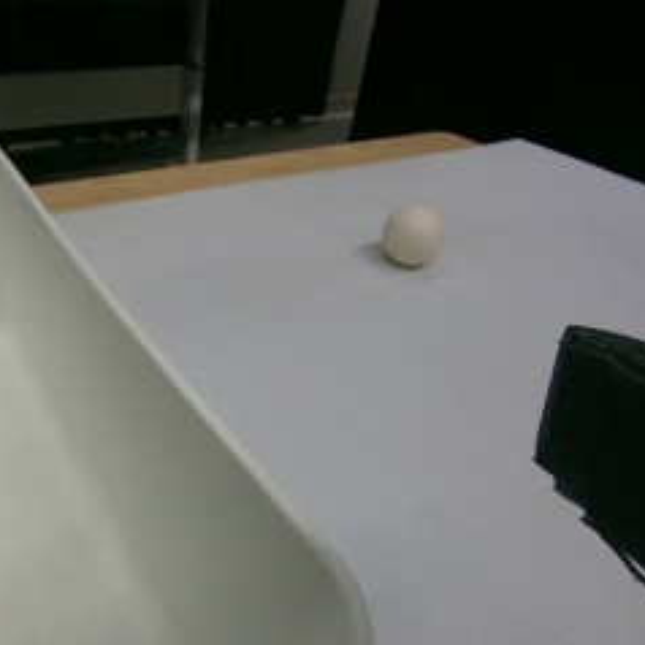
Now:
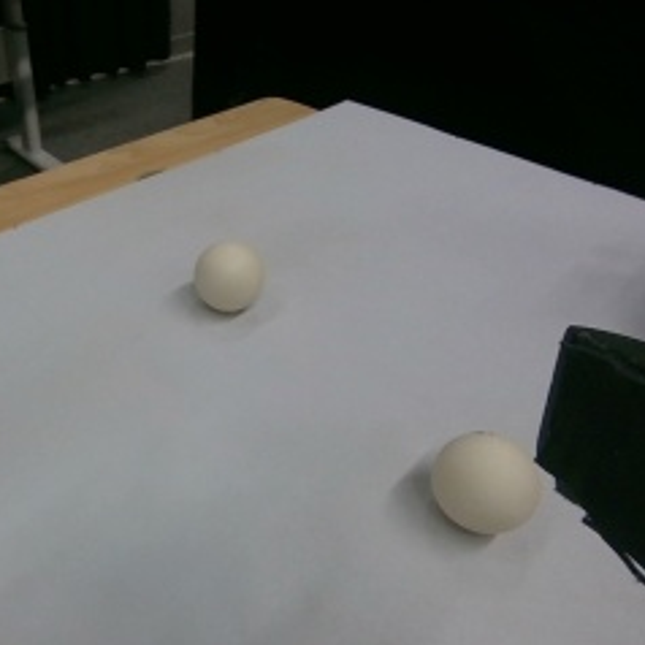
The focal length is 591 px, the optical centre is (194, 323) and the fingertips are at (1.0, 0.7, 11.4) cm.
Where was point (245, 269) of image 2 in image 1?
[430, 229]
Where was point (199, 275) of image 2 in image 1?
[388, 229]
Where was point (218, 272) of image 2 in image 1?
[406, 227]
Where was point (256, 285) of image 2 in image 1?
[436, 246]
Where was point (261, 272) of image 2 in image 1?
[442, 236]
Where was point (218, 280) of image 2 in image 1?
[405, 234]
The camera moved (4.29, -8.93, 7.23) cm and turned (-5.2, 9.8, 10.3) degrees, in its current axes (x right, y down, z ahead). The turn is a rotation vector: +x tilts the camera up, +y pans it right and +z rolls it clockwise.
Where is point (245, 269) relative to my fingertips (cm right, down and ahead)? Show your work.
Same point in image 1: (430, 229)
Lens distortion: small
Corrected for the turn = (430, 229) rotated by (5.2, -9.8, -10.3) degrees = (299, 148)
Disparity in y = 148 - 269 = -121 px
Pixels from centre = 148 - 323 = -175 px
Depth = (focal length · move down - pixels from centre · move ahead) / disparity = (591 · (-8.93) - (-175) · 7.23) / (-121) = (-5277.63 - (-1265.25)) / (-121) = -4012.38 / (-121) = 33.2 cm
Right of the camera = (x - centre x) · depth / focal length = (245 - 194) · 33.2 / 591 = 2.9 cm
Down from the camera = (y - centre y) · depth / focal length = (269 - 323) · 33.2 / 591 = -3.0 cm
From the fingertips = (right, down, depth) - fingertips = (2.9, -3.0, 33.2) - (1.0, 0.7, 11.4) = (1.9, -3.7, 21.8) cm
Between the fingers? no
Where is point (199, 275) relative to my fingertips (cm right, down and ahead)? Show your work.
Same point in image 1: (388, 229)
Lens distortion: small
Corrected for the turn = (388, 229) rotated by (5.2, -9.8, -10.3) degrees = (260, 154)
Disparity in y = 154 - 275 = -121 px
Pixels from centre = 154 - 323 = -169 px
Depth = (focal length · move down - pixels from centre · move ahead) / disparity = (591 · (-8.93) - (-169) · 7.23) / (-121) = (-5277.63 - (-1221.87)) / (-121) = -4055.76 / (-121) = 33.5 cm
Right of the camera = (x - centre x) · depth / focal length = (199 - 194) · 33.5 / 591 = 0.3 cm
Down from the camera = (y - centre y) · depth / focal length = (275 - 323) · 33.5 / 591 = -2.7 cm
From the fingertips = (right, down, depth) - fingertips = (0.3, -2.7, 33.5) - (1.0, 0.7, 11.4) = (-0.7, -3.4, 22.1) cm
Between the fingers? no
